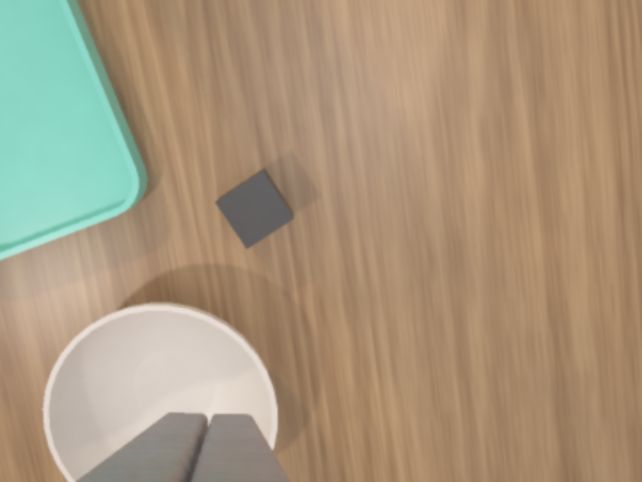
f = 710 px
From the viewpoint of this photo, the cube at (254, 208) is 396mm away.
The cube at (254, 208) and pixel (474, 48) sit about 160mm from each other.
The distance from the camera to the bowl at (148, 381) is 438mm.
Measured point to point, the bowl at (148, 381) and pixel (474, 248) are 218mm apart.
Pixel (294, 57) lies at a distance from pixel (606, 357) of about 270mm.
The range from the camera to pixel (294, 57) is 415mm.
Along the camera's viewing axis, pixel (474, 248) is 438mm out.
